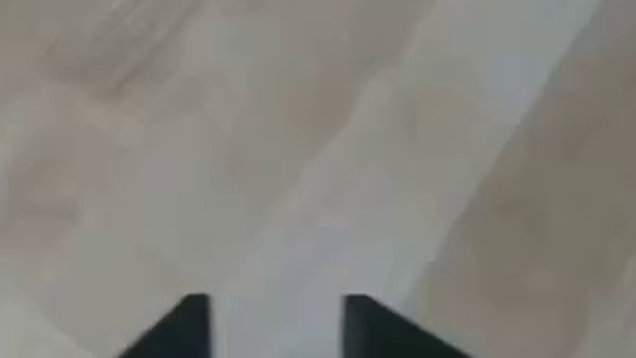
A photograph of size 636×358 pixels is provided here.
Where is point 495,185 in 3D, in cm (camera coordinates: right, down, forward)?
(5.4, 0.2, 22.5)

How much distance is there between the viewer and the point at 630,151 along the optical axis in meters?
0.23

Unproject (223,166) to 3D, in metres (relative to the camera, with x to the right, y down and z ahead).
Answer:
(-0.030, -0.004, 0.217)

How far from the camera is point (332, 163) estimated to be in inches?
8.73

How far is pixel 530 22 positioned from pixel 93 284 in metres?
0.17

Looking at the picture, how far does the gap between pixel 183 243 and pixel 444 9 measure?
4.81 inches

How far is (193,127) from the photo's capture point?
22.2 cm

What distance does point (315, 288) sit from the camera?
205mm

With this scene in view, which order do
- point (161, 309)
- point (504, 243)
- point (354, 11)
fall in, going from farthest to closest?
point (354, 11), point (504, 243), point (161, 309)

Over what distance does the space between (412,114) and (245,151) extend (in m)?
0.06

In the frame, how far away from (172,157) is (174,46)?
4.2 cm

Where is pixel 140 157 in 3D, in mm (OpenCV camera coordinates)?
(-57, -7, 216)

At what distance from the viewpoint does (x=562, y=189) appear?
0.744 ft

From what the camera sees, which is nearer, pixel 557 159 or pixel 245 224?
pixel 245 224

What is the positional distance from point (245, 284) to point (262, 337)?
0.02m

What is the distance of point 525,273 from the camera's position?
8.43 inches

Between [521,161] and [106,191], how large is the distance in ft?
0.43

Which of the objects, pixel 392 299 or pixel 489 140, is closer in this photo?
pixel 392 299

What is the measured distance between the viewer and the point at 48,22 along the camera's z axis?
23.2 cm

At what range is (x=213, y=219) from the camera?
0.689ft

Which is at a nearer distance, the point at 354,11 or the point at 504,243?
the point at 504,243

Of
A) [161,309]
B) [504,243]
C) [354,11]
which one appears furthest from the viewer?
[354,11]

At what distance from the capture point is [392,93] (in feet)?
0.77
